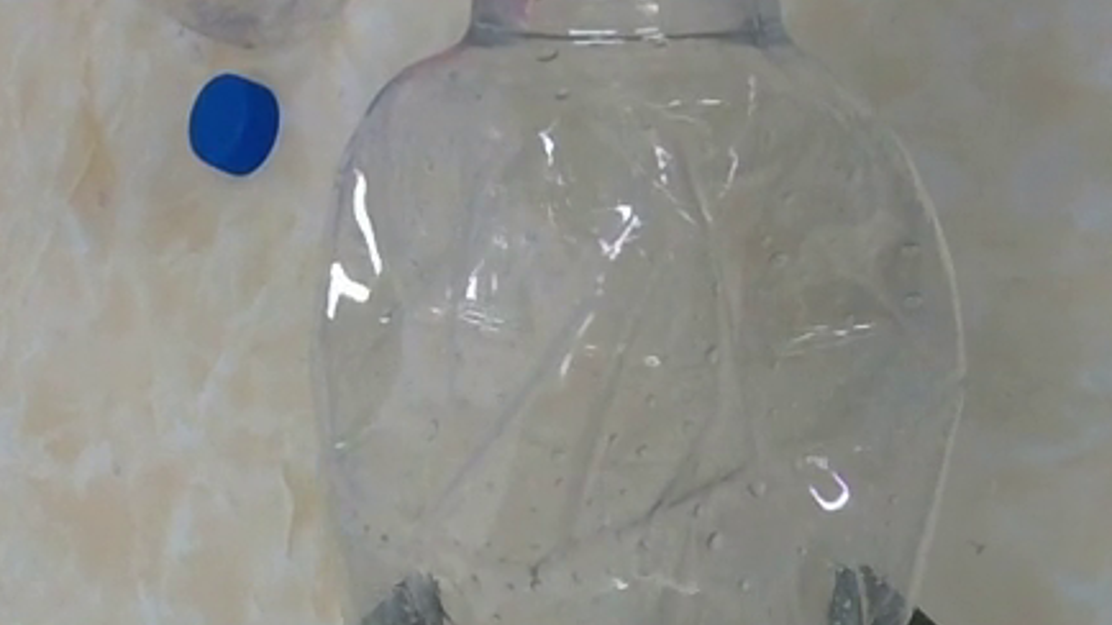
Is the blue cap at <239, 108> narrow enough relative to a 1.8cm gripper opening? nope
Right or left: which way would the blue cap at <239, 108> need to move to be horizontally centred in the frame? right
